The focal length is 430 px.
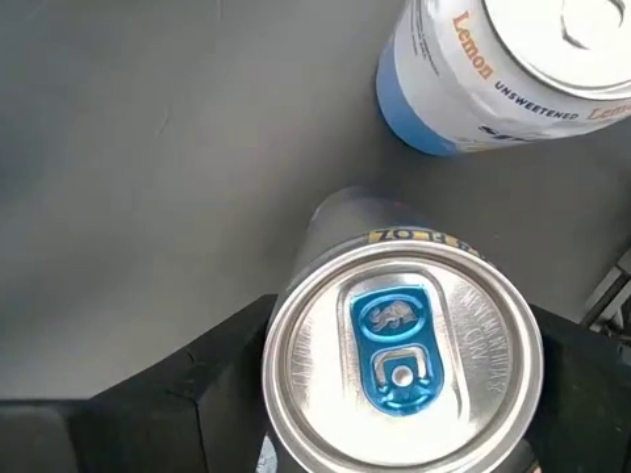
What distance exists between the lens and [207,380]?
0.212 feet

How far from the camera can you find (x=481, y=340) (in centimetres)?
7.7

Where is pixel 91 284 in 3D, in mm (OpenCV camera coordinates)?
(-110, 24, 217)

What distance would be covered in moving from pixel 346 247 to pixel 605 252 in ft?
0.648

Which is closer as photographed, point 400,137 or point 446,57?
point 446,57

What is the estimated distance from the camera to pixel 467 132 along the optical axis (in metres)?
0.119

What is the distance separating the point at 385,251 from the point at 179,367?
3.9 centimetres

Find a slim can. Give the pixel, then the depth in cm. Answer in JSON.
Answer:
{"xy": [401, 358], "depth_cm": 7.5}

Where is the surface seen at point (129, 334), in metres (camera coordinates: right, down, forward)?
(-0.094, 0.050, 0.221)

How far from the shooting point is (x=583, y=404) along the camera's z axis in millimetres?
63

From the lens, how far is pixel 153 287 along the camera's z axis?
0.217 metres

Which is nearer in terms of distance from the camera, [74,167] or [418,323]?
[418,323]

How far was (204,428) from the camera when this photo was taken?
6.3 cm

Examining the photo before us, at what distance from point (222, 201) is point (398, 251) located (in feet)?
0.485

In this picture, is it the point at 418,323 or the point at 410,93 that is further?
the point at 410,93

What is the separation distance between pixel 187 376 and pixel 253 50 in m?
0.168

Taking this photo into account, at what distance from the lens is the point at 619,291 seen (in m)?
0.208

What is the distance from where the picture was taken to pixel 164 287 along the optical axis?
0.217 meters
